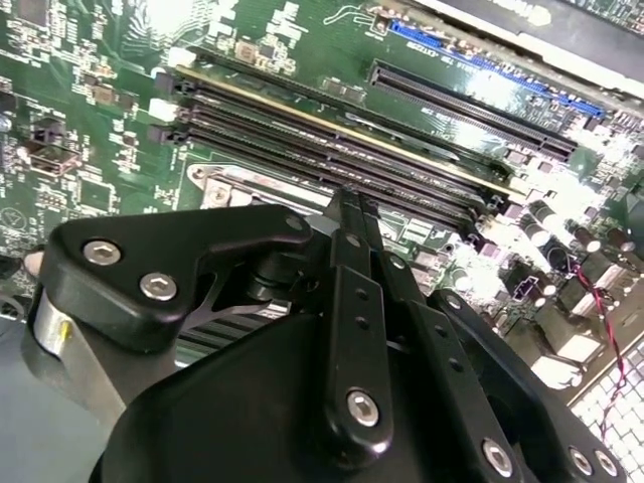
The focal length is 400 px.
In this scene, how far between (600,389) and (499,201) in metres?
0.106

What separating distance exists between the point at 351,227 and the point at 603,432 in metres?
0.156

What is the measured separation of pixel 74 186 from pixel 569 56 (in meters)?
0.201

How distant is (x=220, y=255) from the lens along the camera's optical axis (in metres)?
0.090

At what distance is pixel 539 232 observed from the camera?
0.183 meters

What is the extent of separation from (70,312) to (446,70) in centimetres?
15.1

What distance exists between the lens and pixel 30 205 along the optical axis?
0.196m

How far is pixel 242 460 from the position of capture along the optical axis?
55mm

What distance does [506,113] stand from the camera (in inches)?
6.42

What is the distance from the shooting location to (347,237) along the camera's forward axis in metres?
0.118

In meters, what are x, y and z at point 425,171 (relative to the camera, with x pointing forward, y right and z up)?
(0.175, 0.046, 0.030)

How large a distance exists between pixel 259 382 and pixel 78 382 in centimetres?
3.3

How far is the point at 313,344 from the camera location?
0.080 metres

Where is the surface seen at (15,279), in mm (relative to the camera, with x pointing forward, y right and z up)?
(219, -169, -22)

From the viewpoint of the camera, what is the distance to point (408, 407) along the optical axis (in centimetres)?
7.7

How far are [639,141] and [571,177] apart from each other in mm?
29

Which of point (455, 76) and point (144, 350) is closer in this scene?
point (144, 350)

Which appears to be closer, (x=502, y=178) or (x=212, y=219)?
(x=212, y=219)

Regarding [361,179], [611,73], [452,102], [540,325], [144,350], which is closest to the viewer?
[144,350]

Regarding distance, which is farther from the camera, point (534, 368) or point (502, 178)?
point (534, 368)

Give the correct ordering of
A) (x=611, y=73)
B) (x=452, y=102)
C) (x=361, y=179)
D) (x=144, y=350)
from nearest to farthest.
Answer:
(x=144, y=350) < (x=611, y=73) < (x=452, y=102) < (x=361, y=179)

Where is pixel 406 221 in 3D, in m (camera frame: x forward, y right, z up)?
(0.192, 0.041, 0.008)

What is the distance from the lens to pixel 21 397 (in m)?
0.192
